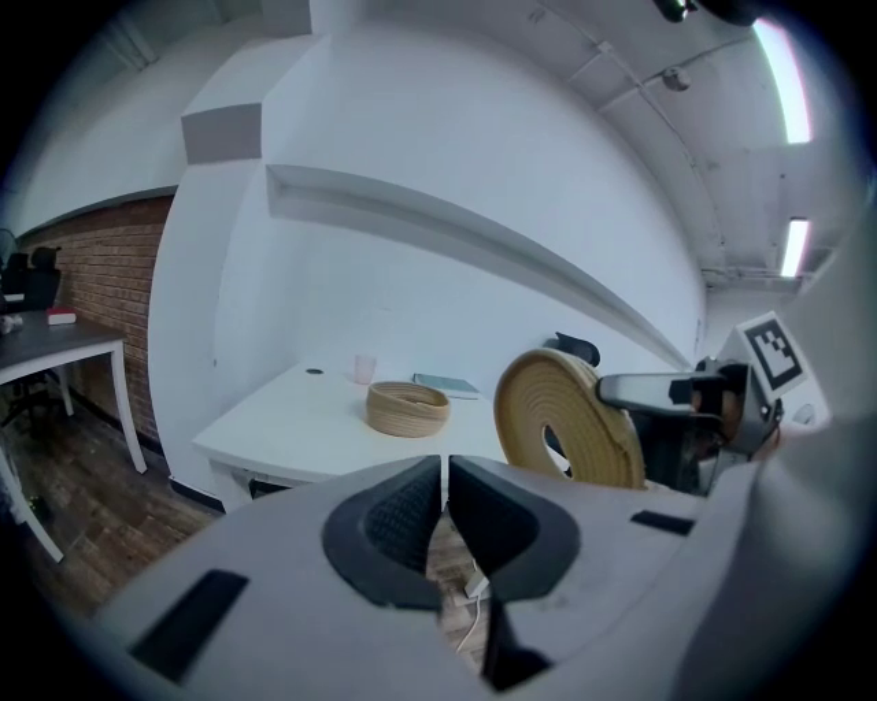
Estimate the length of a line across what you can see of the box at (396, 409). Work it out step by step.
True span ≈ 18.7 cm
Edge pixels: (366, 409), (448, 409)
Span in the image = 448 - 366 = 82 px
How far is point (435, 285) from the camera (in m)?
0.86
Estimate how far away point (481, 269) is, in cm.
90.2
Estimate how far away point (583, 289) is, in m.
1.10
